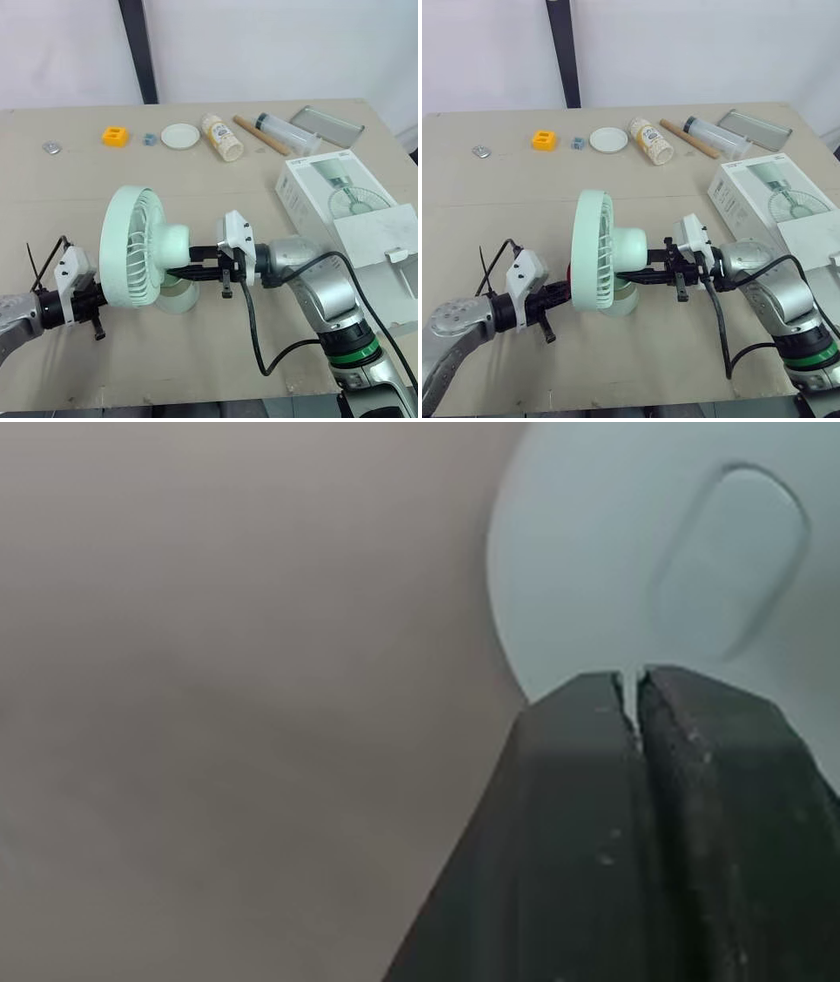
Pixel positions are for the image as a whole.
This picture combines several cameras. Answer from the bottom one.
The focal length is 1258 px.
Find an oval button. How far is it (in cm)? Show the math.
Location: (739, 557)
Edges: (680, 540), (782, 591)
Size in the image = √((782 − 680)² + (591 − 540)²) = 114 px
Real size ≈ 1.1 cm
Distance = focal length × real size / size in the image = 1258 × 1.1 / 114 = 12.1 cm
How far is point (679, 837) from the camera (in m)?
0.072
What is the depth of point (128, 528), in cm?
14.9
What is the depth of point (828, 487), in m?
0.111
